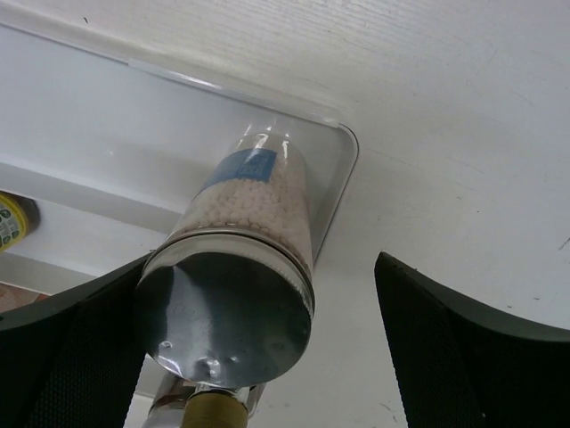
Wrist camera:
[request] What's the depth of the surface at (x=170, y=206) in this frame?
[A] 19 inches [B] 10 inches
[reply] [B]
[request] What's the depth of the surface at (x=126, y=404) in this frame (inches)? Roughly is fine.
[reply] 4 inches
[request] What's the depth of the surface at (x=181, y=305) in this frame?
[A] 8 inches [B] 4 inches [C] 2 inches
[reply] [B]
[request] What's the depth of the surface at (x=232, y=244) in this frame?
[A] 4 inches [B] 2 inches
[reply] [A]
[request] What's the depth of the surface at (x=435, y=103) in this frame?
[A] 24 inches [B] 14 inches [C] 9 inches [D] 5 inches
[reply] [C]
